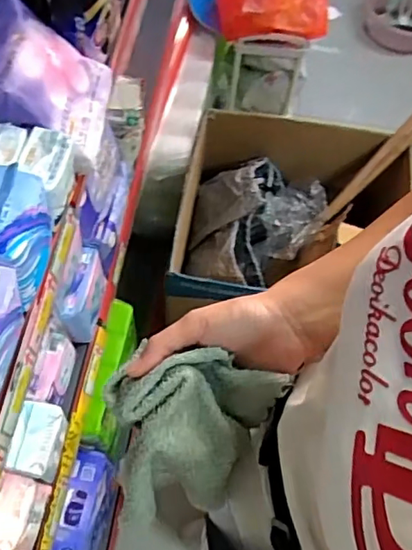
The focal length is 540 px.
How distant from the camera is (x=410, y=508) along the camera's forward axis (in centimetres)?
23.4

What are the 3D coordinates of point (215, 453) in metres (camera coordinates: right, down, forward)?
(0.006, 0.130, 0.400)

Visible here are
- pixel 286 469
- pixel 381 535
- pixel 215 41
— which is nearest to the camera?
pixel 381 535

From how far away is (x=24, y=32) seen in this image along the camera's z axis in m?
0.598

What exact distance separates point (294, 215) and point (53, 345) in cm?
71.8

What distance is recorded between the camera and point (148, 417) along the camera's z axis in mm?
384

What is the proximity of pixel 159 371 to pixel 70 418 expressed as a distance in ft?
1.844

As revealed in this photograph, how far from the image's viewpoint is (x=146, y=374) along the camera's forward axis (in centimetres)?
39.1

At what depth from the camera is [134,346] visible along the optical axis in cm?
112.8

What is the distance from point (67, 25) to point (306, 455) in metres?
0.561

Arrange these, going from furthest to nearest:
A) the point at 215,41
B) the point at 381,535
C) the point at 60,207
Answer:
the point at 215,41 > the point at 60,207 > the point at 381,535

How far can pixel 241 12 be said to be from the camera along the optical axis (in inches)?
50.09

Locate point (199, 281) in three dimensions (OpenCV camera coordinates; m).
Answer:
(-0.015, 0.012, 1.105)

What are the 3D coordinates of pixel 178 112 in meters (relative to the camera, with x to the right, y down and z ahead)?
(-0.068, -0.398, 1.325)

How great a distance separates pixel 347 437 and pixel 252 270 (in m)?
1.105

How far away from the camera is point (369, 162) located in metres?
1.332

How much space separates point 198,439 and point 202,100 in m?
1.113

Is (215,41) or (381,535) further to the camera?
(215,41)

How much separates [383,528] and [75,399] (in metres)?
0.732

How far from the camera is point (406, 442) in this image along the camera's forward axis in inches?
9.86

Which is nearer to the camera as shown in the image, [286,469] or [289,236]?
[286,469]

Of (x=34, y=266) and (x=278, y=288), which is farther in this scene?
(x=34, y=266)

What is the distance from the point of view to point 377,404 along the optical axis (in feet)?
0.884
